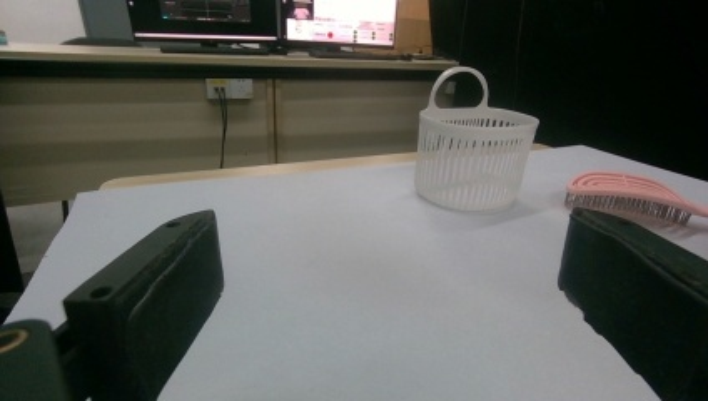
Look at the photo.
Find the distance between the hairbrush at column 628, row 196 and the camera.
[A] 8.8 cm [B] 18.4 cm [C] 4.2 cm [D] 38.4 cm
[D]
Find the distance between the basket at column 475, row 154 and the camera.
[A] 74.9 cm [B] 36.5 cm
[B]
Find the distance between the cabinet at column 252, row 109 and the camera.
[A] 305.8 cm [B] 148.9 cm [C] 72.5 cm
[B]
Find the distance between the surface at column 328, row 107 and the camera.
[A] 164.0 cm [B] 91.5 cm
[A]
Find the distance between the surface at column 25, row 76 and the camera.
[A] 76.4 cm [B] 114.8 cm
[B]
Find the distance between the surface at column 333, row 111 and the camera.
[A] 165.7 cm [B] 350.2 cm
[A]
